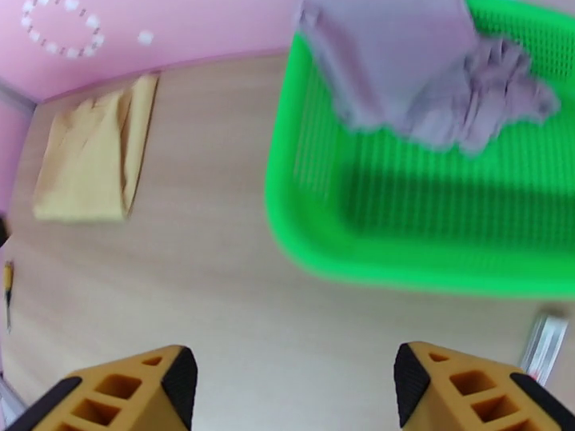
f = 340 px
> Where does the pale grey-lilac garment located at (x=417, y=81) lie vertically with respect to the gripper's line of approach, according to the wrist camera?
Up: 5.2 centimeters
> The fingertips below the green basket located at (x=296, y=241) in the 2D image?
Yes
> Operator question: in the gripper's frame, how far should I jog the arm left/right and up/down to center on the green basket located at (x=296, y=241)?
Right: 0.1 centimeters, down: 5.1 centimeters
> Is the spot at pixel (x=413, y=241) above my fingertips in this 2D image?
Yes
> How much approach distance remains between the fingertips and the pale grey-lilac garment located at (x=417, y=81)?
Approx. 22.9 centimeters
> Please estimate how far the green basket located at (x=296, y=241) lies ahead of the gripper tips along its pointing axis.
Approx. 13.9 centimeters
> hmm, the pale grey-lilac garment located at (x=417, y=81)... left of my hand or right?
Right
